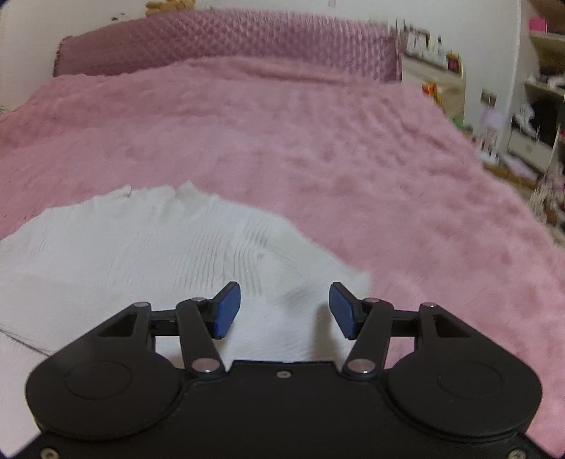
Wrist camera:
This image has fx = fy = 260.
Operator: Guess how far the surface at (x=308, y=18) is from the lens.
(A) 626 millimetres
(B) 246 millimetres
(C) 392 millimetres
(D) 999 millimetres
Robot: D
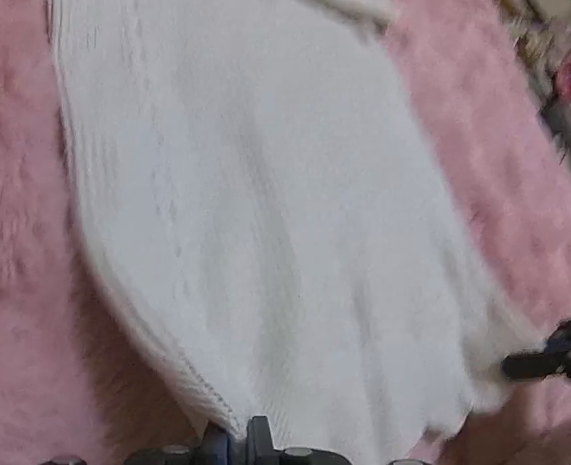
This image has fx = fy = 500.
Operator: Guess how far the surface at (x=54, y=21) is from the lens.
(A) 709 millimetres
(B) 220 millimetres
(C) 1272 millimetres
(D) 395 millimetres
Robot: B
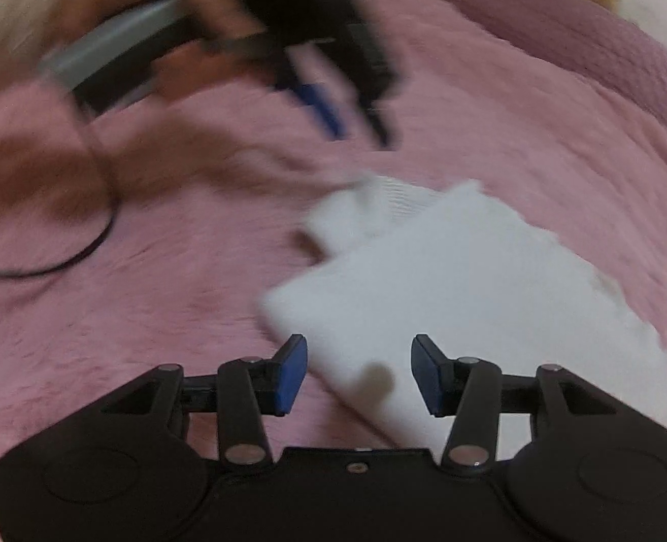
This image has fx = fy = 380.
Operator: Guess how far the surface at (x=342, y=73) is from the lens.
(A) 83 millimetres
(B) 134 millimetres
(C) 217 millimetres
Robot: C
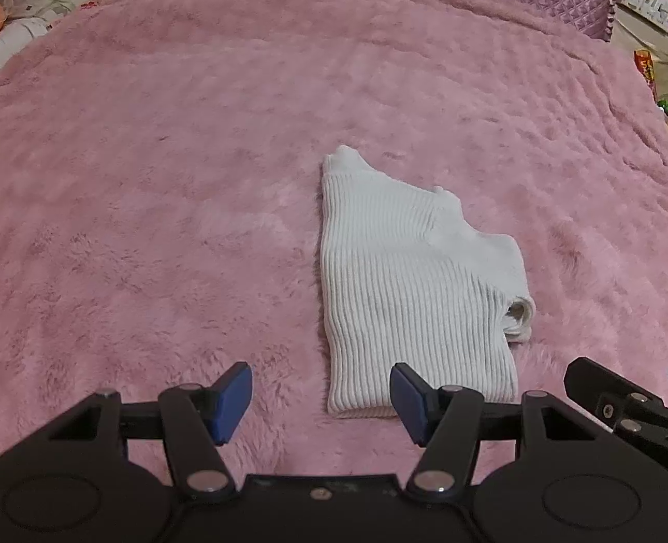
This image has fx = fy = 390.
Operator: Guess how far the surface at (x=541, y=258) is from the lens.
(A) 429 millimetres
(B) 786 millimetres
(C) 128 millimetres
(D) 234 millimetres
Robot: A
